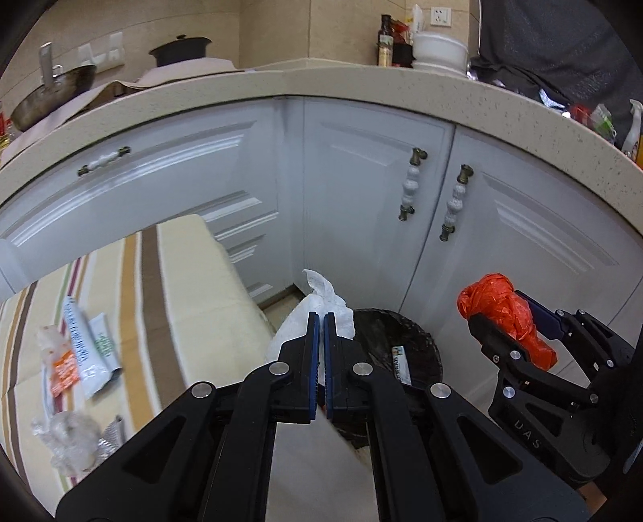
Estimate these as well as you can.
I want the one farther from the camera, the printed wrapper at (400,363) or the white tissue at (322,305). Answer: the printed wrapper
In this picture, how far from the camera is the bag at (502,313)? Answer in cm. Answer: about 12.5 centimetres
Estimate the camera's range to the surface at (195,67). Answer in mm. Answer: about 412 millimetres
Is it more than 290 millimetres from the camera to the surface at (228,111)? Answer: yes
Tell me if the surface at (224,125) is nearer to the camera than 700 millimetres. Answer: yes
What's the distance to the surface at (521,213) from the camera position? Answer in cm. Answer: about 23.9 centimetres
